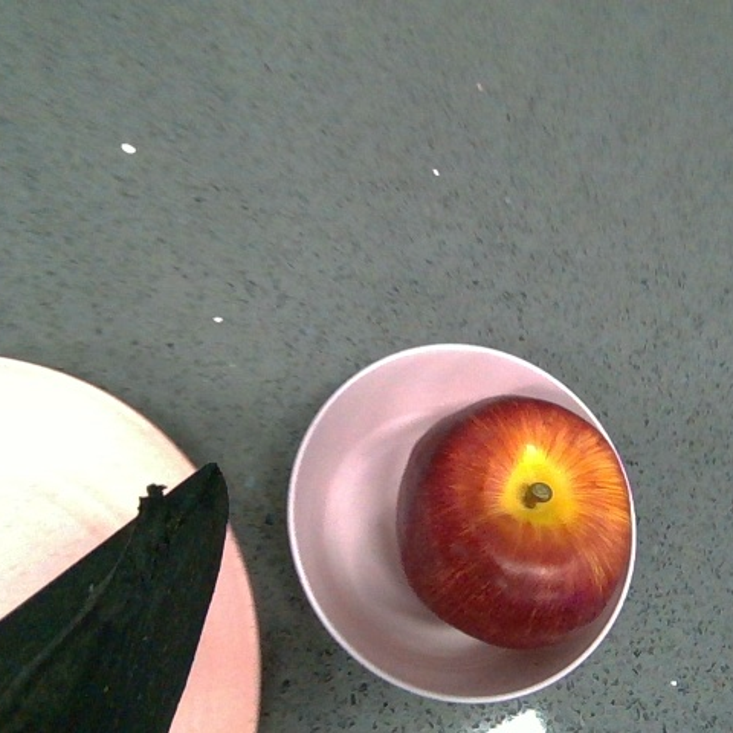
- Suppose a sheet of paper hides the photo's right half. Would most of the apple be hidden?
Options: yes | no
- yes
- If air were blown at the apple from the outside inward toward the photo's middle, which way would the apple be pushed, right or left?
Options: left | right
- left
